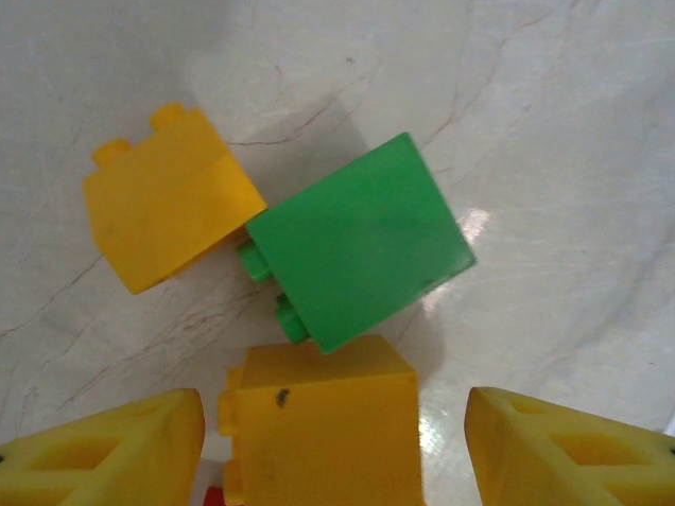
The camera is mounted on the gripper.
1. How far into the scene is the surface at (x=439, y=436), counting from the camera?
12.3 centimetres
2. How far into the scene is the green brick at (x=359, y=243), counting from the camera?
8.5 centimetres
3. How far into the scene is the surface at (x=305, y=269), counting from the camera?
8.4 centimetres
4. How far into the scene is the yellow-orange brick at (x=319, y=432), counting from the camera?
8.6 centimetres
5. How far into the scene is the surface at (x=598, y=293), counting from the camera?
12.8 centimetres
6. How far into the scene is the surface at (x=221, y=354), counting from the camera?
11.3 centimetres
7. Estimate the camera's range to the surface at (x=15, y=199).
10.3 centimetres
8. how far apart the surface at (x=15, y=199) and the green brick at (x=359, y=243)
8.9 centimetres
